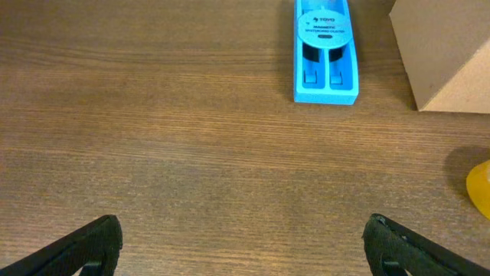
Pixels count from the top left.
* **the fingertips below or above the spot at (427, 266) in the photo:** above
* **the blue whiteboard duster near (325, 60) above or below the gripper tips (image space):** above
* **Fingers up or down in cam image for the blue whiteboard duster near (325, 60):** up
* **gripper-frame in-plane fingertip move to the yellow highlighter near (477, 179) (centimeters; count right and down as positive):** [16.5, 3.1]
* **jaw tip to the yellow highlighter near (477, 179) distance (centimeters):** 18.3
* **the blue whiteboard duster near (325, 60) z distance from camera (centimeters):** 22.1
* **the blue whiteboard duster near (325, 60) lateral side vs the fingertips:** right
